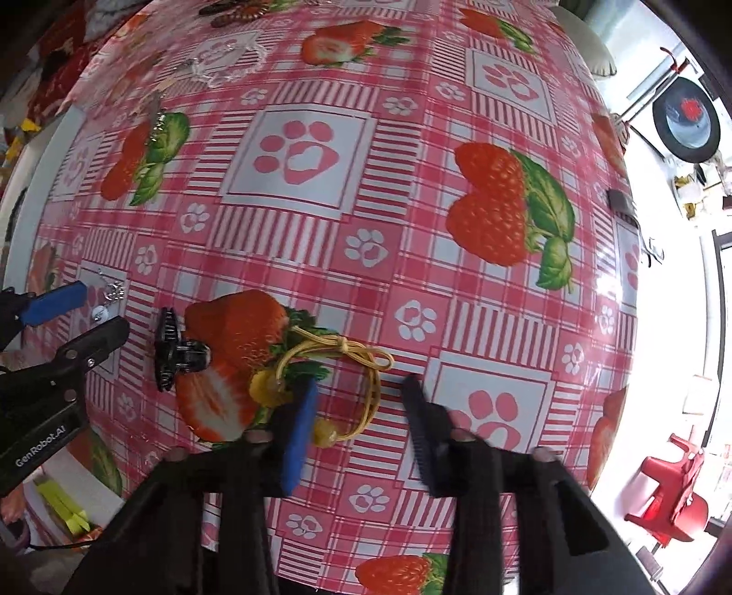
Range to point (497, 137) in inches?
5.2

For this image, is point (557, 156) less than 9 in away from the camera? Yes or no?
Yes.

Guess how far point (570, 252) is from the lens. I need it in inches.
5.0

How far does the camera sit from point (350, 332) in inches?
4.9

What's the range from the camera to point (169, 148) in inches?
5.3

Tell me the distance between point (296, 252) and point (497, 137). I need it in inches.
5.5

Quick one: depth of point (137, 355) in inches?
5.0

